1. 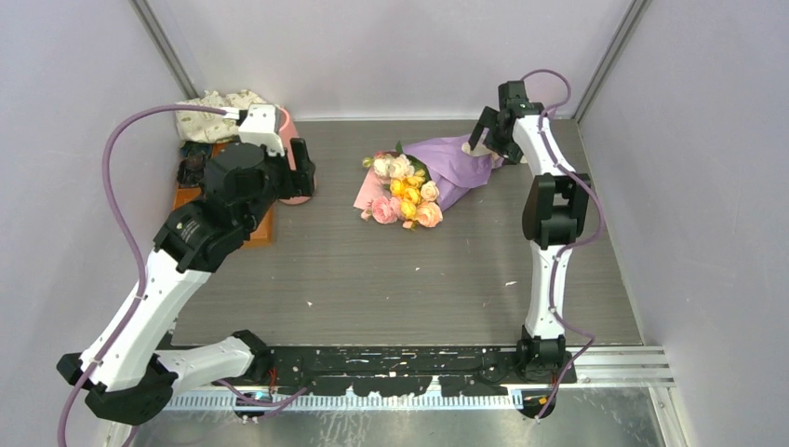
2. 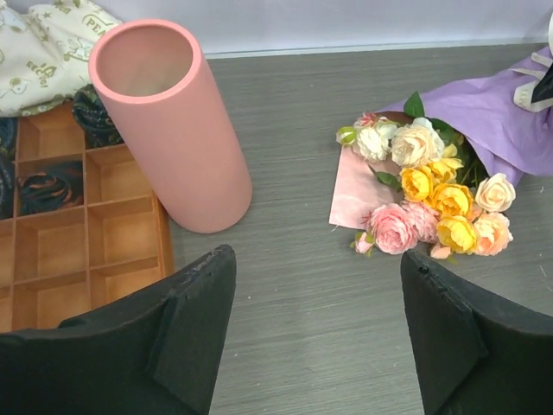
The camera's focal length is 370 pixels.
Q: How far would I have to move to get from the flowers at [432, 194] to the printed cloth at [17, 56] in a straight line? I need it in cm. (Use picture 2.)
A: 57.2 centimetres
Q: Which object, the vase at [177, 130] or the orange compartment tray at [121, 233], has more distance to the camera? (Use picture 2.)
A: the orange compartment tray
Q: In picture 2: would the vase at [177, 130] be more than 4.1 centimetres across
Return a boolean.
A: true
